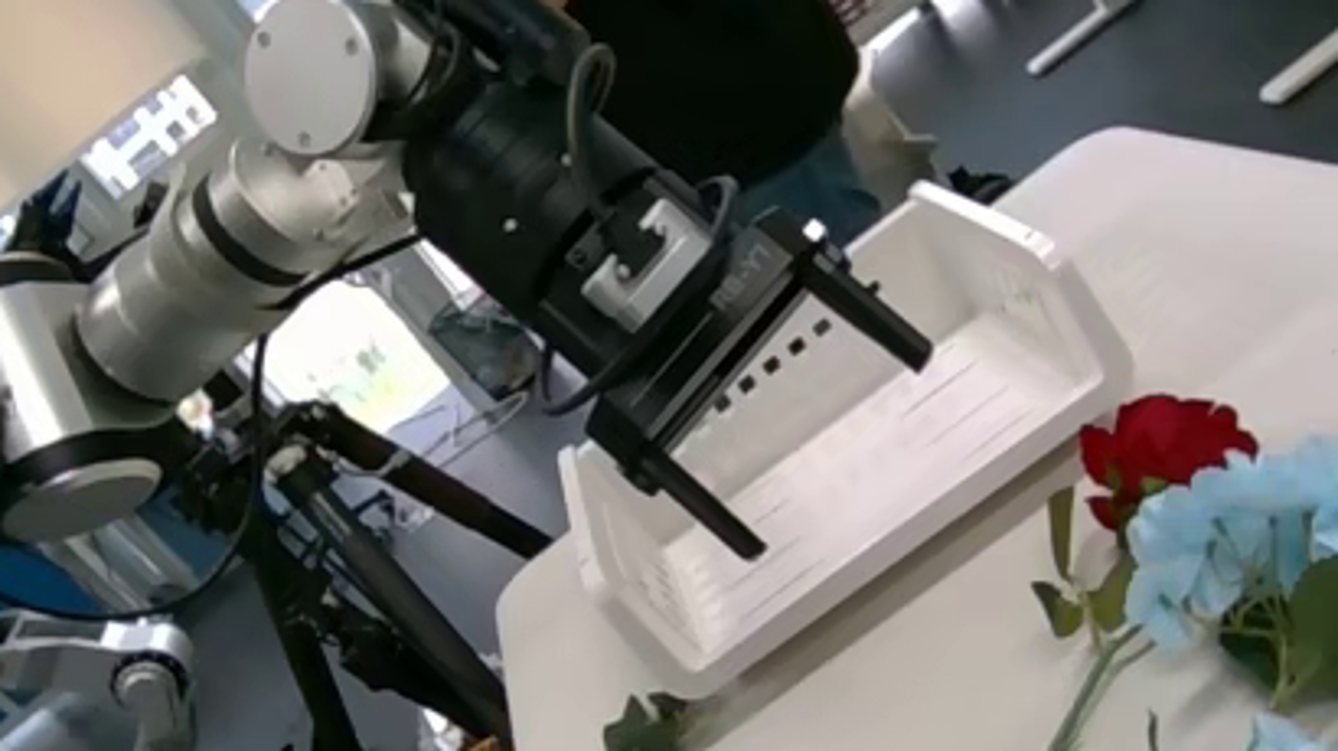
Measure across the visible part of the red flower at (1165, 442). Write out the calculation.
Physical span ≈ 7.6 cm
Endpoints: (1097, 482), (1228, 407)
Span in the image = √((1228 - 1097)² + (482 - 407)²) = 151 px
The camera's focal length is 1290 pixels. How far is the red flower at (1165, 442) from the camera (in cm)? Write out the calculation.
Depth = focal length × physical span / span in the image = 1290 × 7.6 / 151 = 64.9 cm
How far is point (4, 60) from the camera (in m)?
4.083
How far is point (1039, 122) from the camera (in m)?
3.405
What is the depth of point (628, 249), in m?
0.489
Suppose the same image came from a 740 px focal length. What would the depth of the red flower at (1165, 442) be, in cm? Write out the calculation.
Depth = focal length × physical span / span in the image = 740 × 7.6 / 151 = 37.2 cm
